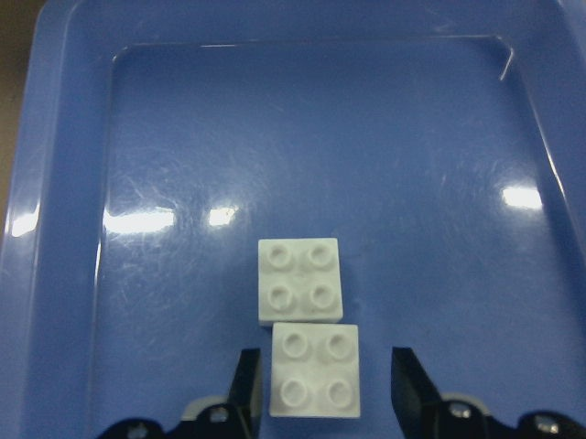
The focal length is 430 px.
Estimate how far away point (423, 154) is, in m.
0.21
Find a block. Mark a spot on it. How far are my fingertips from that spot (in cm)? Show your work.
Where the fingertips would meet: pixel (326, 372), depth ≈ 16.0 cm
Block: pixel (314, 370), depth ≈ 15.3 cm
Forward = object depth - fingertip depth = 15.3 - 16.0 = -0.7 cm
Right of the fingertips ≈ -0.5 cm
Down from the fingertips ≈ -0.3 cm
Distance = √(forward² + right² + down²) = √((-0.7)² + (-0.5)² + (-0.3)²) = 0.9 cm
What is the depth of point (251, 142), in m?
0.21
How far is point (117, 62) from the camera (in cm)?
21.8
